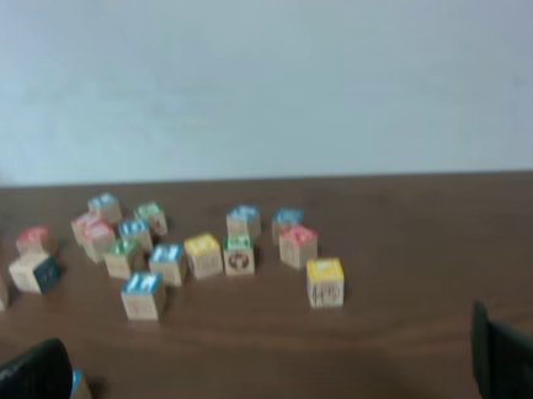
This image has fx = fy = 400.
Operator: If the photo were rotated 180 degrees, which side of the cube at pixel (x=143, y=290) would the yellow block at pixel (x=326, y=271) be on, left or right? Return JSON.
Robot: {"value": "left"}
Operator: If the yellow block at pixel (x=326, y=271) rolls and bumps the cube at pixel (x=143, y=290), does the cube at pixel (x=143, y=290) get pushed left or right as the camera sees it? Return JSON.
Robot: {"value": "left"}
